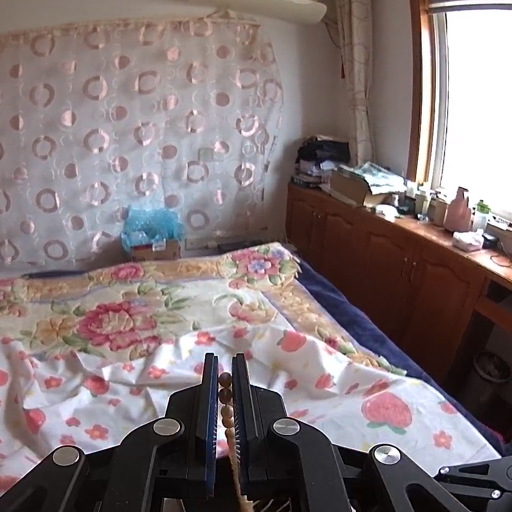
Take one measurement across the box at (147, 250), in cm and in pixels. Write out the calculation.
Actual span: about 30.2 cm
Opposite edges: (129, 252), (180, 249)
Span in pixels = sqrt((180 - 129)^2 + (252 - 249)^2) = 51 px
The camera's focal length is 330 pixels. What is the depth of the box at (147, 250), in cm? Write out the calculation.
Distance = focal length * actual span / span in pixels = 330 * 30.2 / 51 = 195.4 cm
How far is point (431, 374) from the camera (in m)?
1.299
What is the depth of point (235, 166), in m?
2.019
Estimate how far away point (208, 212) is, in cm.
211.0
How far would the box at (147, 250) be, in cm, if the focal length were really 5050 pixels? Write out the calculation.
Distance = focal length * actual span / span in pixels = 5050 * 30.2 / 51 = 2990.4 cm
